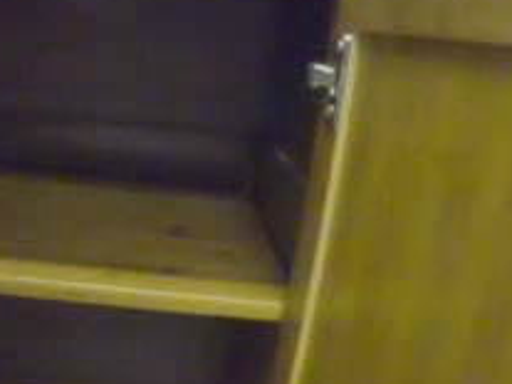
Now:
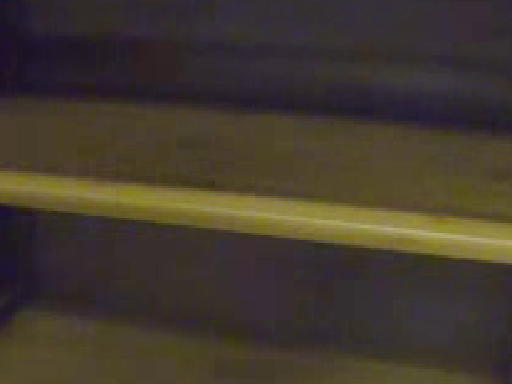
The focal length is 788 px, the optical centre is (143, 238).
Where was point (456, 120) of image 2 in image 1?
[156, 177]
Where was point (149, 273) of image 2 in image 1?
out of view
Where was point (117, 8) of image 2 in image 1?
out of view
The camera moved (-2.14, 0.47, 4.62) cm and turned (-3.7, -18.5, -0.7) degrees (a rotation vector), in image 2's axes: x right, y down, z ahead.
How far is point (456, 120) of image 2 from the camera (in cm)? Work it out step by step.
Same point in image 1: (156, 177)
Lens distortion: too large to triangulate
Depth by eye ≈ 55.9 cm
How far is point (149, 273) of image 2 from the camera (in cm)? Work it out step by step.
Same point in image 1: out of view, so can't triangulate
Depth by eye ≈ 69.3 cm
